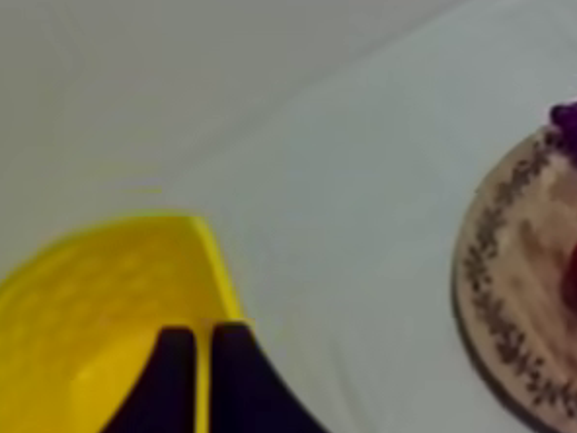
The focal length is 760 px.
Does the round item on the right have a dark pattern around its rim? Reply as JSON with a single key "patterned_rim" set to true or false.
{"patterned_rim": true}
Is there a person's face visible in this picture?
No, there isn't.
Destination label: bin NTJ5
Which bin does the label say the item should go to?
NTJ5
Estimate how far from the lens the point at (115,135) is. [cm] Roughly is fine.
Its depth is about 68 cm.
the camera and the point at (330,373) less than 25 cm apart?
no
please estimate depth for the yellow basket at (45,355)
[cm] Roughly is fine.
The camera is 56 cm from the yellow basket at (45,355).
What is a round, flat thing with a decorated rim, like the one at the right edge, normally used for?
Serving or holding food
